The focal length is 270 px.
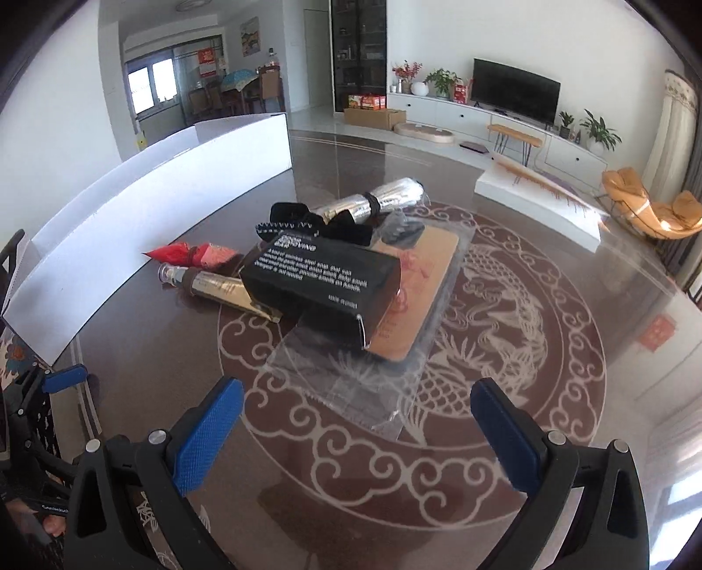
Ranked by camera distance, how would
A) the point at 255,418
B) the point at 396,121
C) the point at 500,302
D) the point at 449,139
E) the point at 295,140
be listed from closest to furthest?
the point at 255,418, the point at 500,302, the point at 295,140, the point at 449,139, the point at 396,121

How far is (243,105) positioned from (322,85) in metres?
1.37

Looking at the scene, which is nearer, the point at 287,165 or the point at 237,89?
the point at 287,165

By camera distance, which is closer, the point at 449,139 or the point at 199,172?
the point at 199,172

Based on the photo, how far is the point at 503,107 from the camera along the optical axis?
184.8 cm

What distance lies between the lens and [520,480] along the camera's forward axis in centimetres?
5.6

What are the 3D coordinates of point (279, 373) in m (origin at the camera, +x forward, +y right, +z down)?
(0.170, -0.050, 0.048)

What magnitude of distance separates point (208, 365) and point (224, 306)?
2.19 inches

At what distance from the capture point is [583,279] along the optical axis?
0.23 meters

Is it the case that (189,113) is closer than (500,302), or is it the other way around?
(500,302)

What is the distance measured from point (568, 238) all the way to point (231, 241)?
16.87 inches

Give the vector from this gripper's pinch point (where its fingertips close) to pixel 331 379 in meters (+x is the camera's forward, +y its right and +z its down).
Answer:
(0.039, -0.016, 0.013)

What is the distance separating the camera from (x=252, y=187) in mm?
365

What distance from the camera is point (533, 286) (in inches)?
8.60

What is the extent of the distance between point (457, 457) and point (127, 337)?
28.6cm

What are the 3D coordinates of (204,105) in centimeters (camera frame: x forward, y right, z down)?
(347.7, -281.3, -367.6)

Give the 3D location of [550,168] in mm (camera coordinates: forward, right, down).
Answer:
(1809, 1833, -1241)

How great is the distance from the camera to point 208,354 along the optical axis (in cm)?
17.8

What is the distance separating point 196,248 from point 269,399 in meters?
0.17

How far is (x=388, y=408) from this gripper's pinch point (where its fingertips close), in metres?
0.04

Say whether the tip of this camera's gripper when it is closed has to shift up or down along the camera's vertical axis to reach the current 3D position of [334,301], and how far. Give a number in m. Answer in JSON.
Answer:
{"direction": "up", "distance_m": 0.037}

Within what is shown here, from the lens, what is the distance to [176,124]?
11.671 ft

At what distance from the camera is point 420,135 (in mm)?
2209

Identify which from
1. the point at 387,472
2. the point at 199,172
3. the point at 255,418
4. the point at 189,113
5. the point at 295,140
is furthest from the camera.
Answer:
the point at 189,113

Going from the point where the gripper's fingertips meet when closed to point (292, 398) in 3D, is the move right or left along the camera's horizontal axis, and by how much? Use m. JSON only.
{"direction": "left", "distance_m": 0.040}

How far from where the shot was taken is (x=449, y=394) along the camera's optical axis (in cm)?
15.8

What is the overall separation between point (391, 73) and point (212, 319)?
3371 mm
